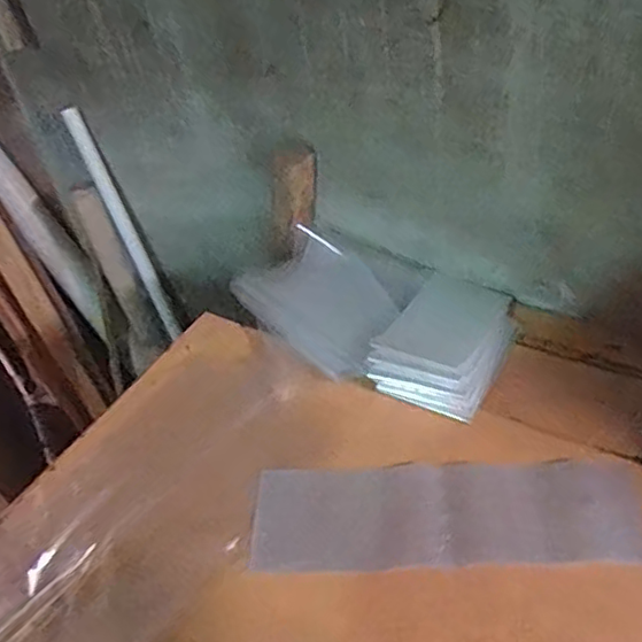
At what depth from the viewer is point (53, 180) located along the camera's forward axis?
1.254m

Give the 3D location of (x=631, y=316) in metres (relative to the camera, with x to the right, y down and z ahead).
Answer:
(0.380, -0.006, 0.817)

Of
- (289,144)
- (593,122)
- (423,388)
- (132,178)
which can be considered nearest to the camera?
(593,122)

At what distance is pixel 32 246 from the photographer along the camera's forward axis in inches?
54.67

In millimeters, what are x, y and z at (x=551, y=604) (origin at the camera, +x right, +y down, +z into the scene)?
(199, 243, 590)

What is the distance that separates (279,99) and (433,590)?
2.022ft

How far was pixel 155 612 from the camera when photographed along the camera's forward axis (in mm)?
608

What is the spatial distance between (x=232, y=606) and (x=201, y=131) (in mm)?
701

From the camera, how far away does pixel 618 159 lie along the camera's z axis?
680mm

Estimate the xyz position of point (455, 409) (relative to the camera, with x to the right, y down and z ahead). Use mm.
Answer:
(147, 96, 742)

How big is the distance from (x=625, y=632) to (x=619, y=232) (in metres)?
0.392

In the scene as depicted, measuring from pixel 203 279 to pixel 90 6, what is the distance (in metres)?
0.479

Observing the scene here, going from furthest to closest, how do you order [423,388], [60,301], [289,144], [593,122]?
[60,301], [289,144], [423,388], [593,122]

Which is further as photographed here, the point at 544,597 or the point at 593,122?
the point at 593,122

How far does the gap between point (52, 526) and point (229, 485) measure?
0.172 metres

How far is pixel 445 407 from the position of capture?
2.440ft

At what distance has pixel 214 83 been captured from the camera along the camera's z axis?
94.5 centimetres

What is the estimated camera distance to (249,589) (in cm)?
61.6

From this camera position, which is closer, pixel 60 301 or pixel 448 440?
pixel 448 440

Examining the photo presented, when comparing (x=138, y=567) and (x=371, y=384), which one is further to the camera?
(x=371, y=384)

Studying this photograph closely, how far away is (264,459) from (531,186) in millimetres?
425

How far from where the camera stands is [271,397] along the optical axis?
2.534ft

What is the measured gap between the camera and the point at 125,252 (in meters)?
1.325
